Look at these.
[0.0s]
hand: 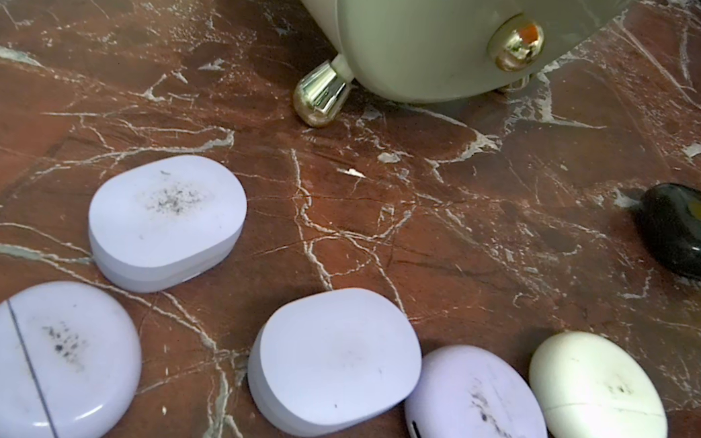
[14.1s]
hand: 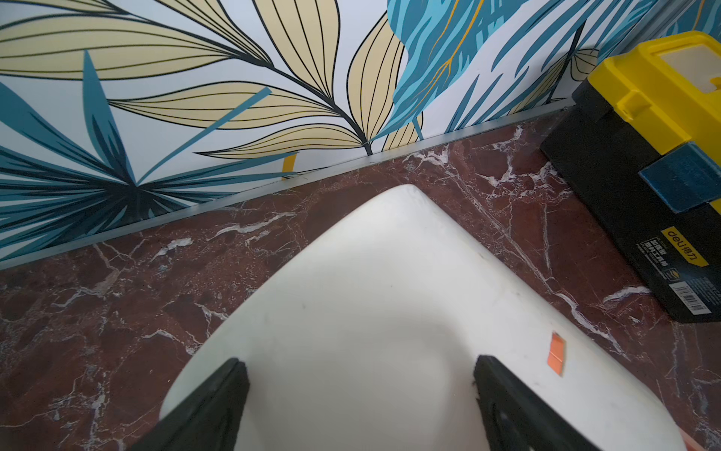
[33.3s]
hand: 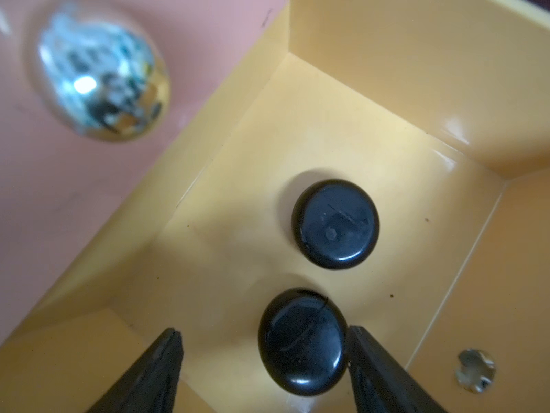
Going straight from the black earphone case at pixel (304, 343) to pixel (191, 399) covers 7.1cm.
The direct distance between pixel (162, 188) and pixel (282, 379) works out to 11.5cm.
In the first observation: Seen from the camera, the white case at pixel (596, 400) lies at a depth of 19.3cm.
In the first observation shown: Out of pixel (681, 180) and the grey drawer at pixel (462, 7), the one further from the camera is pixel (681, 180).
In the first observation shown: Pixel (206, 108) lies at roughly 22.2cm from the camera.
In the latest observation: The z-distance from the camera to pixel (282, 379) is 11.8cm.
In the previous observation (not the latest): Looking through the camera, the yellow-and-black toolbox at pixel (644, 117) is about 32.7cm away.
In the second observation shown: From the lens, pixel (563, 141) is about 44.0cm away.
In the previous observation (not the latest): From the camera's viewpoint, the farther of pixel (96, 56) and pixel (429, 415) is pixel (96, 56).
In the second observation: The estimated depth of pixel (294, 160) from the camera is 41.8cm.
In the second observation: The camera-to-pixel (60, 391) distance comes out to 28.9cm.
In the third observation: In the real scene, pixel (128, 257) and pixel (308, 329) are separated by 11.0cm, point to point.
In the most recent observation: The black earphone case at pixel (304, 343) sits 12.0cm from the camera.
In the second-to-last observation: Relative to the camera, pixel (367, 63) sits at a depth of 32.9cm.
